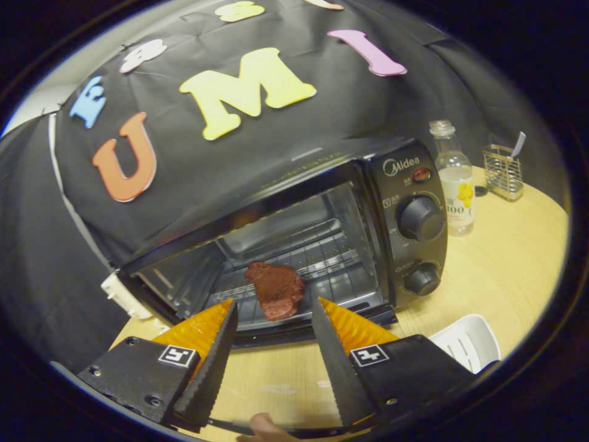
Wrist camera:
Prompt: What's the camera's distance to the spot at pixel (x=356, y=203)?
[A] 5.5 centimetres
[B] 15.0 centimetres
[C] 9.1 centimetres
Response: B

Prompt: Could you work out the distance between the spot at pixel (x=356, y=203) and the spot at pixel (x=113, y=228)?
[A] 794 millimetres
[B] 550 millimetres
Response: A

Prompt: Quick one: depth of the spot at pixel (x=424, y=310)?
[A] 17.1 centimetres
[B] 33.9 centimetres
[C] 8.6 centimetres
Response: A

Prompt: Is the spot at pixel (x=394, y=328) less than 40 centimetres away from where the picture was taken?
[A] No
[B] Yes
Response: B

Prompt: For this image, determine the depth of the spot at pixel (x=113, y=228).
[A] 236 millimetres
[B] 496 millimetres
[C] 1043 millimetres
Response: B

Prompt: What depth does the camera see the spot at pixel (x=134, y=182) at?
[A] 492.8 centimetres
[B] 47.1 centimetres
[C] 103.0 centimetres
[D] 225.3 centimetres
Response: B

